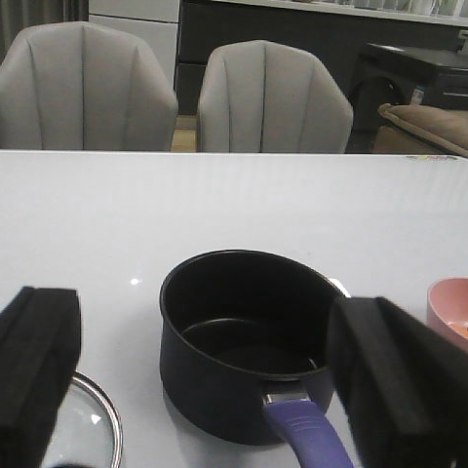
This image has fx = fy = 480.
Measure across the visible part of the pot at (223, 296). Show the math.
Actual size ≈ 17.0 cm
Edges: (248, 251), (257, 444)
Apparent size = √((257 - 248)² + (444 - 251)²) = 193 px
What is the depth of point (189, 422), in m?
0.399
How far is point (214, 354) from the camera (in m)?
0.464
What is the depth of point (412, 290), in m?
0.612
